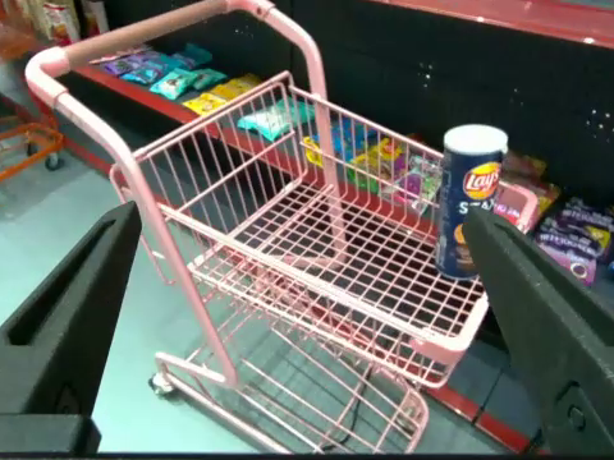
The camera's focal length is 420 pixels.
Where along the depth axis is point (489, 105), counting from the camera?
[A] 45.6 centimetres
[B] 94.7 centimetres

[B]

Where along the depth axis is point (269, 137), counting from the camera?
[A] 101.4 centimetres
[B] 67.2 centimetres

[A]

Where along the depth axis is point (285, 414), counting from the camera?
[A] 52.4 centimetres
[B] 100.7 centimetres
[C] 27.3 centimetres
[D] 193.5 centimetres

[B]

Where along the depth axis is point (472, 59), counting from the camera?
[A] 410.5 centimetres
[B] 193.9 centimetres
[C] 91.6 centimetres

[C]

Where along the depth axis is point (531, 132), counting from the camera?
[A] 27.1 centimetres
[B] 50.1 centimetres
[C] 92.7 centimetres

[C]

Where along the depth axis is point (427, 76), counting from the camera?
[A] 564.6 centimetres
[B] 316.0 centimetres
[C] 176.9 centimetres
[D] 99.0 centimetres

[D]

